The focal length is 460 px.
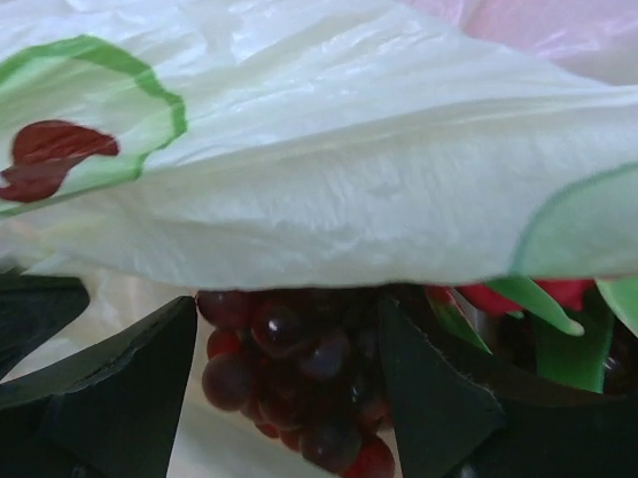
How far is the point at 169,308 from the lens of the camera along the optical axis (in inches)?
5.02

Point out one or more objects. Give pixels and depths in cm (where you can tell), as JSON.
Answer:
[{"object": "dark purple grapes", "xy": [277, 335], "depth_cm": 13.7}, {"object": "pink-red dragon fruit", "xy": [495, 298]}]

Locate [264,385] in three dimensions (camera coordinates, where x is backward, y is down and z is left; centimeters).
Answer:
(-14.6, 4.8, 1.8)

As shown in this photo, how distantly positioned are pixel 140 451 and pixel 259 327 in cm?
5.0

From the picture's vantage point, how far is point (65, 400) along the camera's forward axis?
6.8 cm

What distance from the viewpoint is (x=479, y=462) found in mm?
67

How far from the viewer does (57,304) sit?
0.465 ft

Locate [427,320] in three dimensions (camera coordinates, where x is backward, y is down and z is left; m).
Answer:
(-0.117, 0.021, -0.028)

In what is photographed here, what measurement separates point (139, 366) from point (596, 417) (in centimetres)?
8.5

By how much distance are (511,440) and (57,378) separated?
2.93 inches

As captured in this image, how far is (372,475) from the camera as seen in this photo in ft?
0.471

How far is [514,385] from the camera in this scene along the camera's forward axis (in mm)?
75

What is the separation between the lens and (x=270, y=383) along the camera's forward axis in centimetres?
14.6

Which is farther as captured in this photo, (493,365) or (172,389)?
(172,389)

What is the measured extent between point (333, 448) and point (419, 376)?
0.052m

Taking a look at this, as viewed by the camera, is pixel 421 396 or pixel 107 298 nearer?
pixel 421 396

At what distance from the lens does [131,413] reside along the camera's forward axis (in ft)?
0.304
